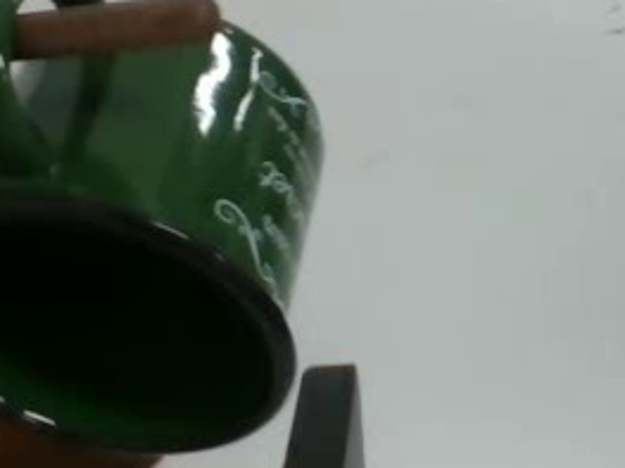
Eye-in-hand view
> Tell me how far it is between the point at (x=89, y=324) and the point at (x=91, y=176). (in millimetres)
89 millimeters
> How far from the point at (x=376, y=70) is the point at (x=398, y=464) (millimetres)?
151 millimeters
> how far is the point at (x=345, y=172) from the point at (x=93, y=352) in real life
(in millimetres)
136 millimeters
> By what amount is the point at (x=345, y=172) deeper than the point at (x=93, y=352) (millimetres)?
106 millimeters
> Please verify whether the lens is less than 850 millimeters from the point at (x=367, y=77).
Yes
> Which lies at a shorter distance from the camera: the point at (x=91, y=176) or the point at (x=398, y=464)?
The point at (x=91, y=176)
